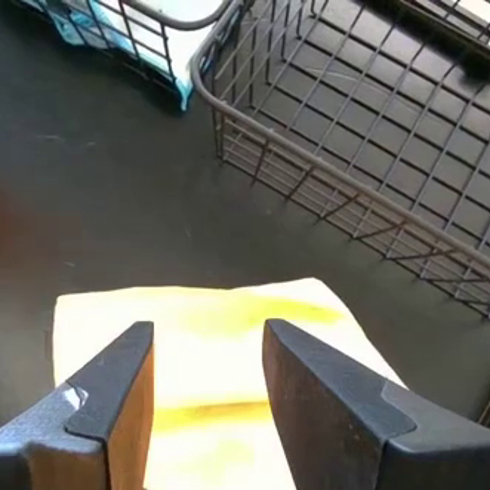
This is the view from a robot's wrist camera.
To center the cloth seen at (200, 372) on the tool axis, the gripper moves 0.01 metres right and 0.12 metres down.
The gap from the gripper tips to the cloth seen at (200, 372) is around 0.21 metres.
